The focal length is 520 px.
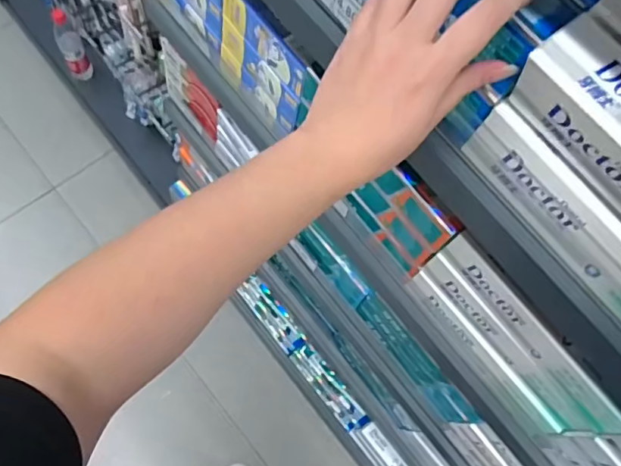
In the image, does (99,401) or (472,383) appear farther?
(472,383)

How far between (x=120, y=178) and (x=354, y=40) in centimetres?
124.5

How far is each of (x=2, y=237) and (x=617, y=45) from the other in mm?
1508

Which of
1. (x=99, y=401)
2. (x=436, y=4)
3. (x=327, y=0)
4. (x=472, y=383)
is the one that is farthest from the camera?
(x=472, y=383)

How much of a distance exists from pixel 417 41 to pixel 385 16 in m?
0.03

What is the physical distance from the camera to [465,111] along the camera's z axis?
433 mm

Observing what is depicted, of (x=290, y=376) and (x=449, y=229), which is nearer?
(x=449, y=229)

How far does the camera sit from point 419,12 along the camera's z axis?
1.180 ft

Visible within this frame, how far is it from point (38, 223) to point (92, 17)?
57.3cm

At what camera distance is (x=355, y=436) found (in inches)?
45.78

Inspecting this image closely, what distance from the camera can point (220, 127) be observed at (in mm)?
897

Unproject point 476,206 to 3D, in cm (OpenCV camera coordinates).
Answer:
(14.1, -2.1, 48.1)

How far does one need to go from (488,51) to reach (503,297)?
23.7 centimetres

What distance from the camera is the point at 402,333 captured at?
778 millimetres

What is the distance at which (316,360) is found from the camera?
1.18 m

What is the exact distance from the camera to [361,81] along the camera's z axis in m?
0.37

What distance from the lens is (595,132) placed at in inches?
13.87

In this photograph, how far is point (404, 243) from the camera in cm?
61.8

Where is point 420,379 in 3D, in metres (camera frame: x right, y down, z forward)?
(0.167, 0.226, 0.804)

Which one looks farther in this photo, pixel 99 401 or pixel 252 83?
pixel 252 83

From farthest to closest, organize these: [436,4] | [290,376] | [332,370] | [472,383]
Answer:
1. [290,376]
2. [332,370]
3. [472,383]
4. [436,4]

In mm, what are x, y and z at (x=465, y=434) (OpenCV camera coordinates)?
(231, 303, 788)

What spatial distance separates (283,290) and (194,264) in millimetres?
821
